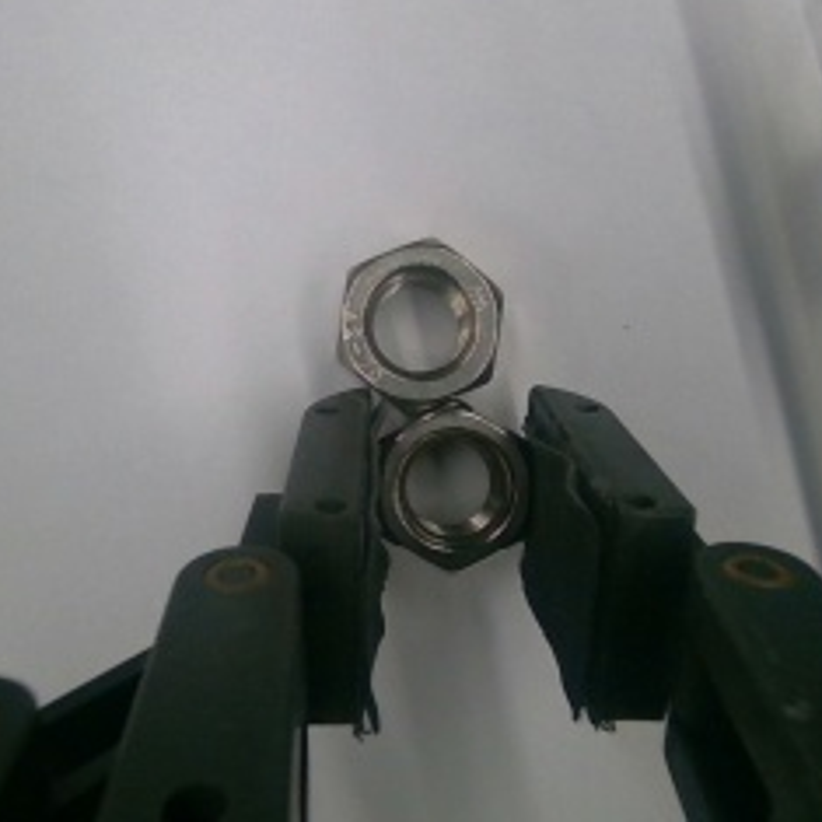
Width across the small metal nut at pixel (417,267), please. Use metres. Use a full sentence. From the image, the width of the small metal nut at pixel (417,267) is estimated at 0.021 meters.
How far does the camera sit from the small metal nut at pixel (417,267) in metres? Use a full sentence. The small metal nut at pixel (417,267) sits 0.102 meters from the camera.
